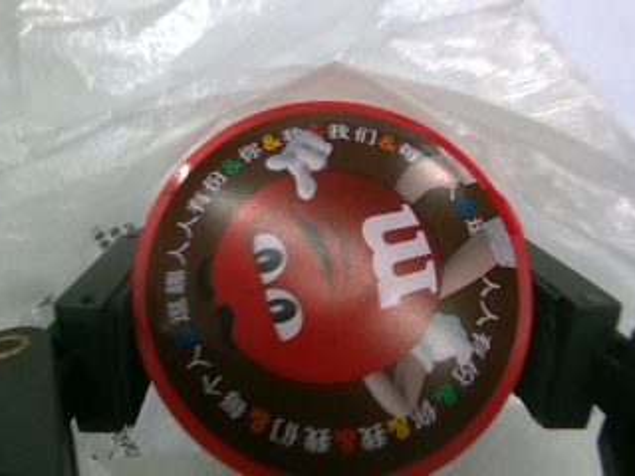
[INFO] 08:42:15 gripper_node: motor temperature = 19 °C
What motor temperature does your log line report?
The log reports a motor temperature of 19 °C.

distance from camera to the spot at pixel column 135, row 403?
Around 7.3cm

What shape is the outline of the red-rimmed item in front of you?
Its outline is round.

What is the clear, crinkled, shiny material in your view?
Clear plastic wrapping

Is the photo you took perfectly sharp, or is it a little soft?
The photo is a little soft rather than perfectly sharp.

